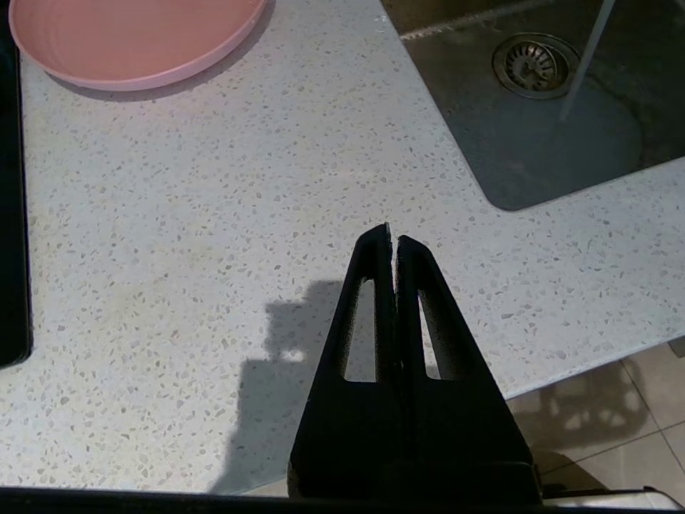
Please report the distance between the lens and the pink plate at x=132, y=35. 36.7 cm
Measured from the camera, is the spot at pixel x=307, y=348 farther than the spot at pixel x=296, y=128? no
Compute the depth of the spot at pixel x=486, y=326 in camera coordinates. 26.4 cm
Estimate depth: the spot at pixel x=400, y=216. 29.5 cm
